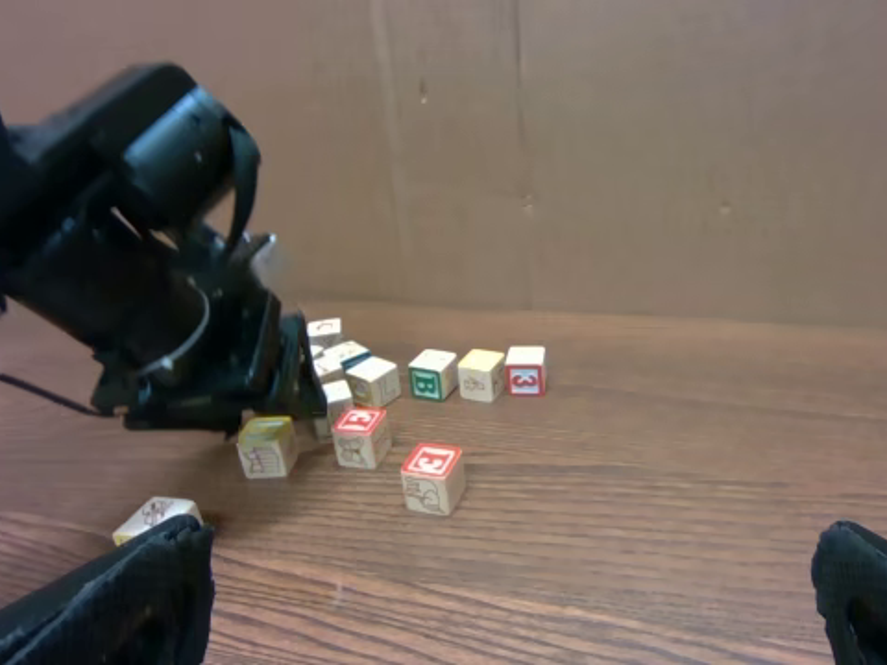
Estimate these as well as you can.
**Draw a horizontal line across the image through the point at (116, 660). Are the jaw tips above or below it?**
above

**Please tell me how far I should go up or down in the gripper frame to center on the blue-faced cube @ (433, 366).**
15.7 centimeters down

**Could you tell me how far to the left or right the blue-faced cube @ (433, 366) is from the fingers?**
8.0 centimeters left

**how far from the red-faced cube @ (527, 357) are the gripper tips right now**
39.4 centimeters

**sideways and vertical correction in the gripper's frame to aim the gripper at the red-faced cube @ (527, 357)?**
0.4 centimeters left and 15.2 centimeters down

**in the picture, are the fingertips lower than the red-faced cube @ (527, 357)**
yes

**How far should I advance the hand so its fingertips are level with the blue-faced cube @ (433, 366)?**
35.7 centimeters

